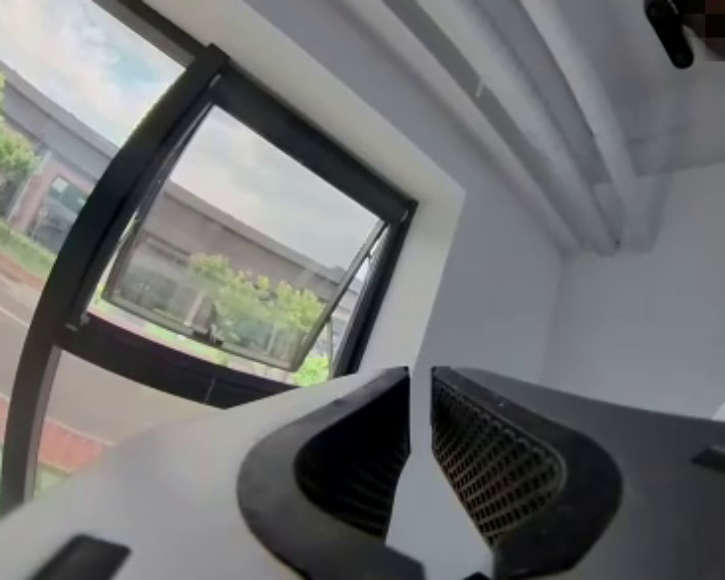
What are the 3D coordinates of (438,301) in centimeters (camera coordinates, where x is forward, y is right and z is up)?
(91.4, 23.4, -4.1)

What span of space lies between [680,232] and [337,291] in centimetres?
171.9

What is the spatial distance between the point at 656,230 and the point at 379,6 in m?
1.664

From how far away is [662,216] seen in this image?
1.064 m

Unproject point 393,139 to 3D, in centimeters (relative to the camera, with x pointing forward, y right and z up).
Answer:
(83.5, 8.5, 45.9)

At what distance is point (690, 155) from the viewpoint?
90.3 cm

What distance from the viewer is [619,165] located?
2.422 ft

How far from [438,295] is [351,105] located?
63.1cm

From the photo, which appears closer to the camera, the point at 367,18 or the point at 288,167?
the point at 367,18

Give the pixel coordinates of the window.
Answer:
(80, 297)

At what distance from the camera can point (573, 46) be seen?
0.465m

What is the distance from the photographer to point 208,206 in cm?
100.0

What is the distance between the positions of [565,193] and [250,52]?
1250mm

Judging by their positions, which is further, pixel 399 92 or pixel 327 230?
pixel 327 230

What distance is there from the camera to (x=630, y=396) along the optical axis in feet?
3.438

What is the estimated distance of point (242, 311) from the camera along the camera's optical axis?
1.156m

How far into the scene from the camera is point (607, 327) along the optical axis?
1224mm
